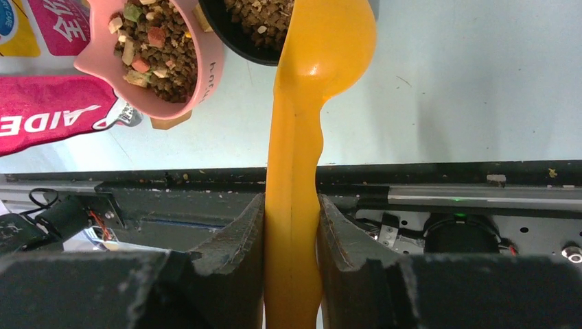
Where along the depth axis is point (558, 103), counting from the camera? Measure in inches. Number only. 8.6
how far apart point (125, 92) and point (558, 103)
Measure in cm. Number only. 38.5
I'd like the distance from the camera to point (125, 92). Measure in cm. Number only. 30.6
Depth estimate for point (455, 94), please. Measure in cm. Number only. 24.1
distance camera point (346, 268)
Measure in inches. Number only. 2.4
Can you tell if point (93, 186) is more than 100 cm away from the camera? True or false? False.
